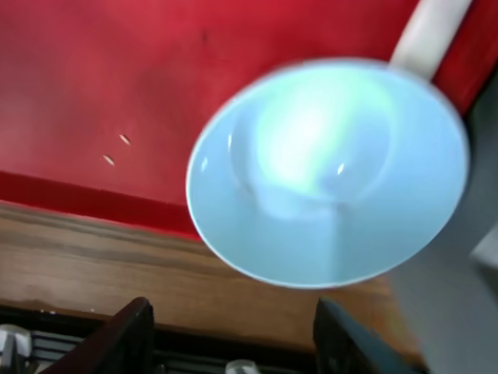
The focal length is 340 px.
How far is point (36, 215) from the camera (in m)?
0.236
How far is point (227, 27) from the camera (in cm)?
15.6
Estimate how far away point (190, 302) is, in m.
0.277
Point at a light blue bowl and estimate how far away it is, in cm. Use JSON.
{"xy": [331, 173], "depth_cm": 19.3}
